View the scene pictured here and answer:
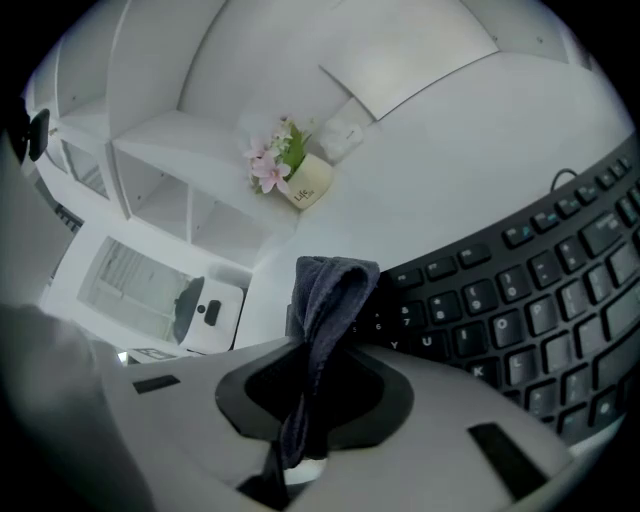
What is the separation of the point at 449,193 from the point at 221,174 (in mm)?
393

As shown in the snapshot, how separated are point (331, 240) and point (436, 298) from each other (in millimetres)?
163

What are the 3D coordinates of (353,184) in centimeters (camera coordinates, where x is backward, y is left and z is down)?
(-23.7, -5.6, -12.9)

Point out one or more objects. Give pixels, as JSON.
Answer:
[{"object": "dark blue cloth", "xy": [330, 285]}, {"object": "black keyboard", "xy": [540, 300]}]

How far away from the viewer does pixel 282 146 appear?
0.23 meters

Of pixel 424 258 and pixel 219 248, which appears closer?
pixel 424 258

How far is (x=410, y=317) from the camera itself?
0.255 ft

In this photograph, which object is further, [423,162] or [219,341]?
[219,341]

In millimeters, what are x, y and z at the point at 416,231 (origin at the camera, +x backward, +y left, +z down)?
(-120, -85, -26)

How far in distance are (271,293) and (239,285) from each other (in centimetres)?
115.3

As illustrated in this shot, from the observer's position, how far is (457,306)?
0.06 meters

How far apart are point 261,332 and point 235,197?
284 millimetres

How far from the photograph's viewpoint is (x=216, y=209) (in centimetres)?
48.9

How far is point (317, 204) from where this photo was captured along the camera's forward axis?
1.054ft

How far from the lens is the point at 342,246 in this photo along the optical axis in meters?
0.19

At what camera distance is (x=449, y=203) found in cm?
10.2

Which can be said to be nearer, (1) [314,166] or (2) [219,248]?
(1) [314,166]

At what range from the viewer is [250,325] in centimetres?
35.1
